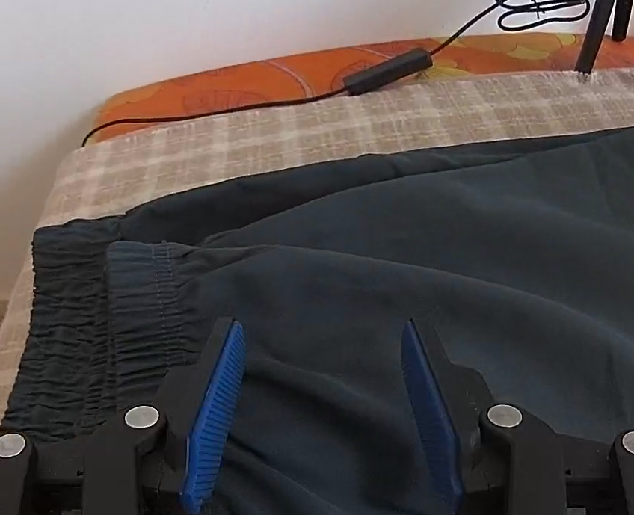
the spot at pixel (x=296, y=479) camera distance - 122 millimetres.
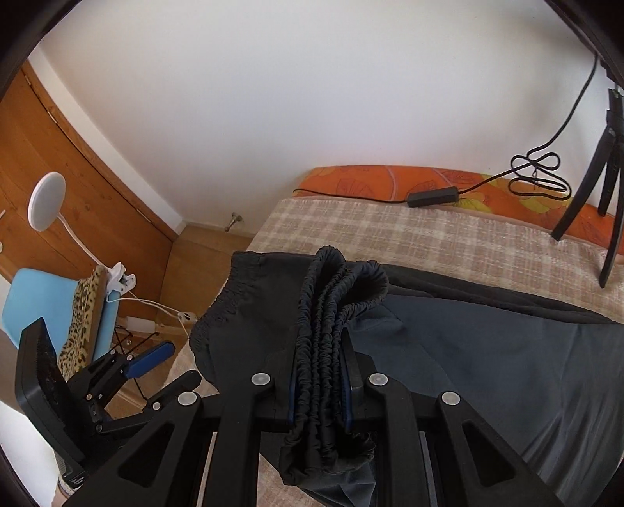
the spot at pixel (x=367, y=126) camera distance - 314 millimetres.
